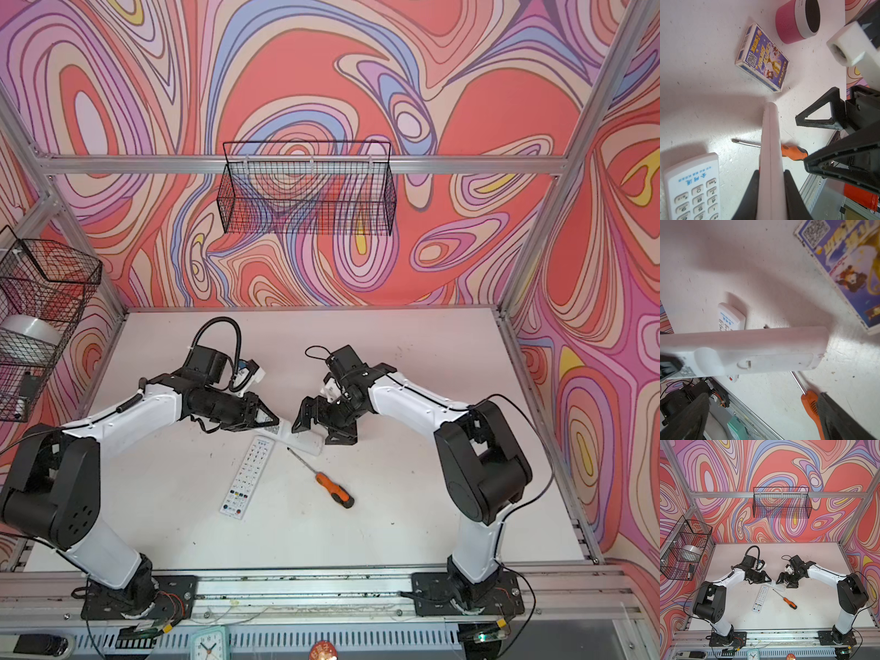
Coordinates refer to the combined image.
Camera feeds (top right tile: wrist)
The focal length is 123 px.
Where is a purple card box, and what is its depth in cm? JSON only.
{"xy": [762, 59], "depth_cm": 18.3}
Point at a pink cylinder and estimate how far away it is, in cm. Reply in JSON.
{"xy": [786, 25], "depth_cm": 21.0}
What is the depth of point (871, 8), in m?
0.098
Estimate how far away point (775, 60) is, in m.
0.204
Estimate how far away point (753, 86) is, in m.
0.198
